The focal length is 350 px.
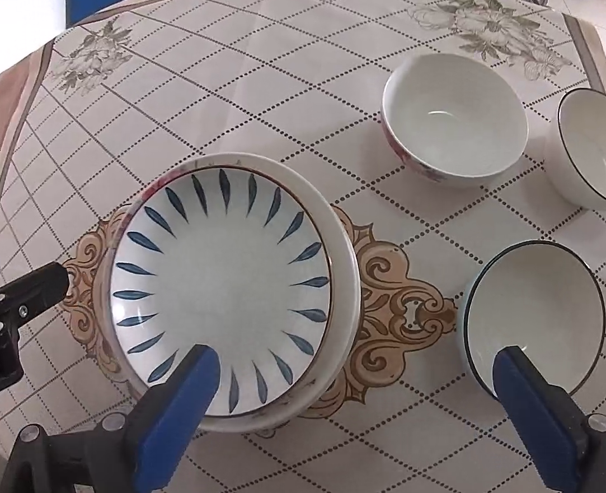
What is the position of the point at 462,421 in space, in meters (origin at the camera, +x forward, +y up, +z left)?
(0.213, -0.129, -0.113)

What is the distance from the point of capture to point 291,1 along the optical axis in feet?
1.041

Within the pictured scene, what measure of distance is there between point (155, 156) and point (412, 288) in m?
0.253

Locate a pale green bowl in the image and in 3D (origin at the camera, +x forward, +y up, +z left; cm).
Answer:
(534,314), at (20.7, -5.0, -16.5)

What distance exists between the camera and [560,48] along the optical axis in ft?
0.852

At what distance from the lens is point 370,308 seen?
0.792ft

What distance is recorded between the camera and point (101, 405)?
0.260 meters

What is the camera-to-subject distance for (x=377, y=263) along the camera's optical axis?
0.809ft

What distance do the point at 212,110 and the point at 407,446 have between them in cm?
32.4

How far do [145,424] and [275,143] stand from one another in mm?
243

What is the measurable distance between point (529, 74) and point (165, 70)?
376 mm

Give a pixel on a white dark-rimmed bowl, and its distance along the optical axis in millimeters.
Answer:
(604, 149), 222 millimeters

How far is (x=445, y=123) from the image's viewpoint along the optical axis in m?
0.260

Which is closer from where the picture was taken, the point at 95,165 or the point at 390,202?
the point at 390,202

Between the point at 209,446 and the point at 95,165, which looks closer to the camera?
the point at 209,446

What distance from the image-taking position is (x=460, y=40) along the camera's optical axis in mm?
277

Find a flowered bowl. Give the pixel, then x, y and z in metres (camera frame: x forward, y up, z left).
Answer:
(455, 129), at (0.258, 0.099, -0.124)

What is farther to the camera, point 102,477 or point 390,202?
point 390,202

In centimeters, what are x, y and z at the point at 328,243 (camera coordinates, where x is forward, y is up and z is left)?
(21.3, 0.2, -1.5)

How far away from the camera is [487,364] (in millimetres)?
201
